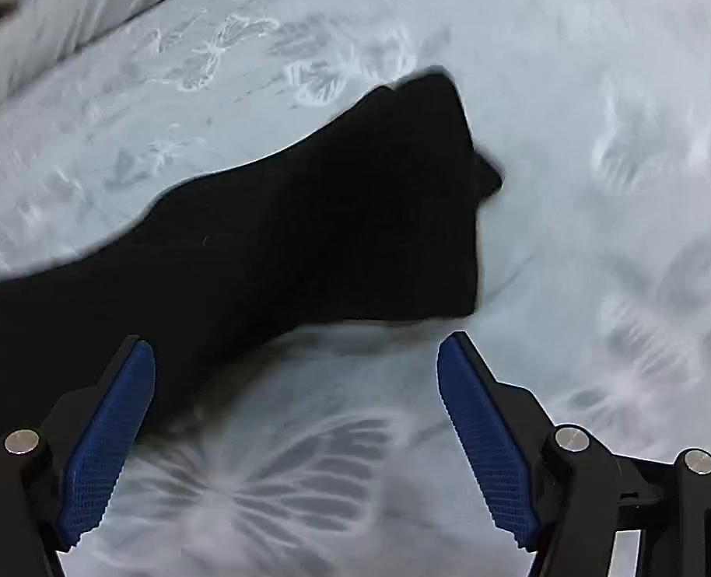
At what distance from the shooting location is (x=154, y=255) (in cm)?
26.9

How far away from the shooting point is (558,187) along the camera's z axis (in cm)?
22.5

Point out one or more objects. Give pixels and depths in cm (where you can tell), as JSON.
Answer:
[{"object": "grey butterfly-print bedspread", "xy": [642, 181], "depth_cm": 20.9}, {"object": "black pants", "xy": [293, 243]}]

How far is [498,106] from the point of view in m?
0.272

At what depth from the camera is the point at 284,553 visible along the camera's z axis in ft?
0.561

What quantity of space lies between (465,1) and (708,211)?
0.922 ft

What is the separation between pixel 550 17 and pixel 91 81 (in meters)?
0.624

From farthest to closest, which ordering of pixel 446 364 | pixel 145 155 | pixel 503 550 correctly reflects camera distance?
pixel 145 155
pixel 503 550
pixel 446 364

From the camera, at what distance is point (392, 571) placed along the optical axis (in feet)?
0.512

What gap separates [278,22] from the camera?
18.02 inches

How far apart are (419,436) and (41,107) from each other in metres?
0.774

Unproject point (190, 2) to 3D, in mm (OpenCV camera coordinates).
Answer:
(-257, -455, 644)

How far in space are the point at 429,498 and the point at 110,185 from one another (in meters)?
0.358

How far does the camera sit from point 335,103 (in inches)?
12.88

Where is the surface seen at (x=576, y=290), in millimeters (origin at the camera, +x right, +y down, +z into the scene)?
(96, 3, 194)

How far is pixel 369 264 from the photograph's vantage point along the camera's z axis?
227 mm

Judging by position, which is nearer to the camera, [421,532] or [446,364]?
[446,364]
